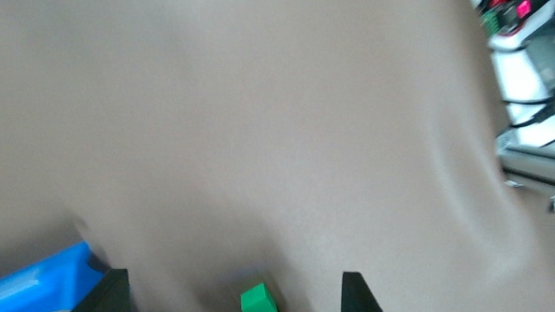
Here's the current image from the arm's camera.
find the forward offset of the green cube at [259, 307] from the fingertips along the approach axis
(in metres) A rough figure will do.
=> approximately 0.26 metres
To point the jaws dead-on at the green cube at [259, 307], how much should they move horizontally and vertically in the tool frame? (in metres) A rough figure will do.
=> right: 0.01 metres; down: 0.14 metres
